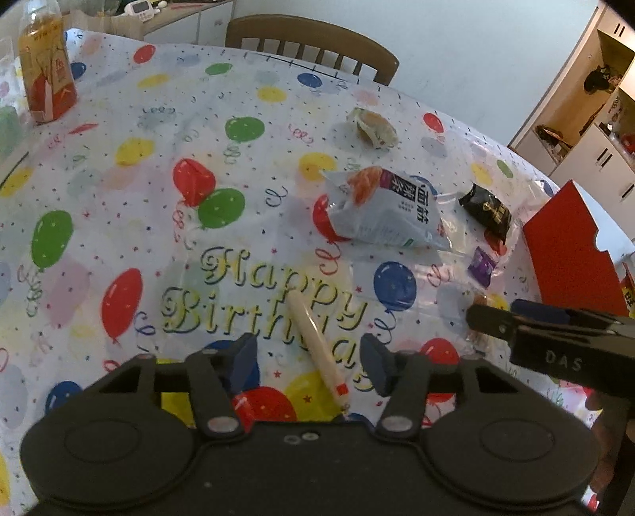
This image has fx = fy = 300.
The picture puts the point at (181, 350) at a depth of 16.1 cm.
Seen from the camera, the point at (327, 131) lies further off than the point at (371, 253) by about 7.9 cm.
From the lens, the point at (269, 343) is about 18.0 cm away.
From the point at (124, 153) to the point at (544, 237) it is 48.7 cm.
